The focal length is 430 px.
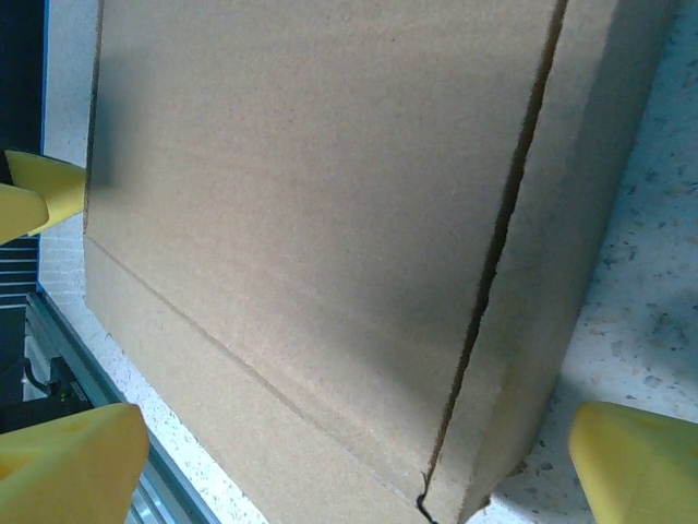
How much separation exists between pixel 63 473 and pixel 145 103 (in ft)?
0.606

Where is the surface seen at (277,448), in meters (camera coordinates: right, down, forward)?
(-0.024, 0.060, 0.141)

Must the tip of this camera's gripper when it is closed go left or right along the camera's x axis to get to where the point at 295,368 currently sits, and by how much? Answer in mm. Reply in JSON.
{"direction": "left", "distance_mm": 18}

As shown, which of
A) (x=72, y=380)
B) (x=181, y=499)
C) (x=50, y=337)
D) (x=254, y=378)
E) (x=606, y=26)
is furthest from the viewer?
(x=50, y=337)

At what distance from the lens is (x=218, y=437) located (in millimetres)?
167

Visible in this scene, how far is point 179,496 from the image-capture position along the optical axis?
30.3cm

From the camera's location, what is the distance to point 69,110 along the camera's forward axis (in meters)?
0.481

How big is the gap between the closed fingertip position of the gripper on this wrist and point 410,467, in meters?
0.022

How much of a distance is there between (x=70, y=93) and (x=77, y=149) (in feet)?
0.243

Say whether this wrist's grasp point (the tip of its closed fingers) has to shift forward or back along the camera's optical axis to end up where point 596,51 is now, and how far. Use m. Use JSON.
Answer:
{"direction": "back", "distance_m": 0.020}

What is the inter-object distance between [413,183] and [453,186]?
0.011 meters

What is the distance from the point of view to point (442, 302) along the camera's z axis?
0.094m

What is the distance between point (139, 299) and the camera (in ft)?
0.715

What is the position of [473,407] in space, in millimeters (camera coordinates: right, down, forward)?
(26, 30, 91)

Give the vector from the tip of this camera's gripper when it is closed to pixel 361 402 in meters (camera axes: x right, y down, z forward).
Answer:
(0.001, 0.001, 0.020)

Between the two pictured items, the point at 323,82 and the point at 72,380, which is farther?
the point at 72,380

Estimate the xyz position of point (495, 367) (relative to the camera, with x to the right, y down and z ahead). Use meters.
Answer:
(0.030, 0.021, 0.087)

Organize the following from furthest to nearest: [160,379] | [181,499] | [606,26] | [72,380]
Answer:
[72,380]
[181,499]
[160,379]
[606,26]

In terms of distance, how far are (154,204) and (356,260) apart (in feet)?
0.434

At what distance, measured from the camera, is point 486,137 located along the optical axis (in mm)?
86

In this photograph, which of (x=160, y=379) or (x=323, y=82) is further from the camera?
(x=160, y=379)

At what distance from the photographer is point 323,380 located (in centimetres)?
12.2

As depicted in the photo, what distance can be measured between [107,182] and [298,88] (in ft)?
0.566

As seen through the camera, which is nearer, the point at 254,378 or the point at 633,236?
the point at 633,236

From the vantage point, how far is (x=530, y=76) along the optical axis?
0.261 feet

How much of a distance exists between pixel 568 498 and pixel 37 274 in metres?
0.779

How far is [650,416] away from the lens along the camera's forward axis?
0.266ft
